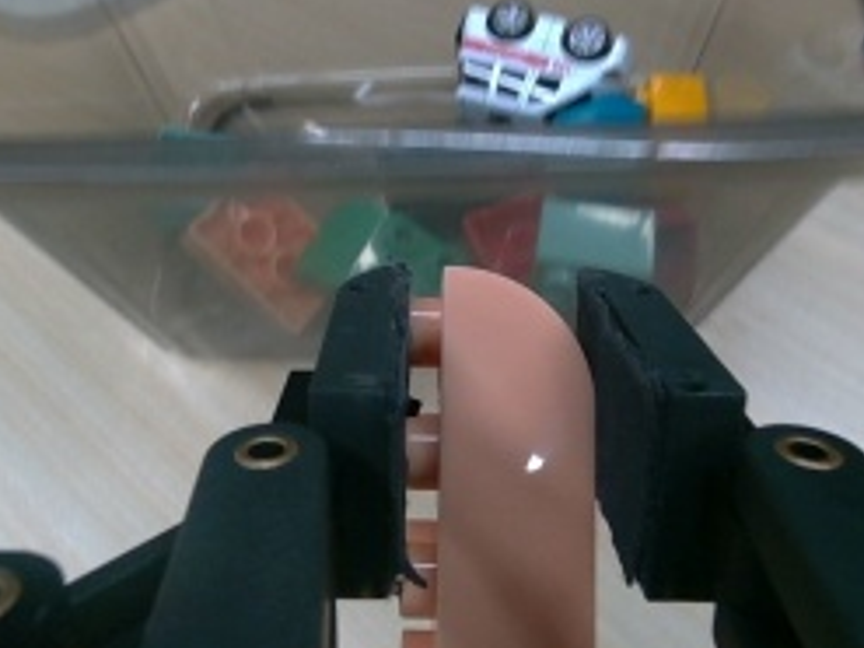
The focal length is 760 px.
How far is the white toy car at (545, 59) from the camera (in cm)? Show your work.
Physical size ≈ 5.8 cm
Edges: (459, 59), (627, 59)
Apparent size = 627 − 459 = 168 px
Depth = focal length × physical size / apparent size = 760 × 5.8 / 168 = 26.2 cm
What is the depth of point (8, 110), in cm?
20.5
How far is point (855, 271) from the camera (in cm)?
26.8
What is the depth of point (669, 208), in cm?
17.5
